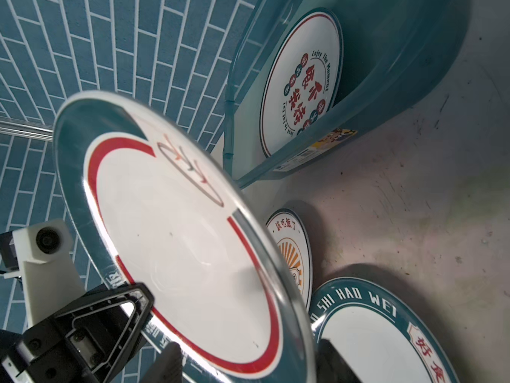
Is the lettered plate seen at <171, 232>'s pixel x-coordinate less than half the image width? Yes
Which vertical edge of the picture, right or left, is furthest from the lettered plate seen at <171, 232>? Right
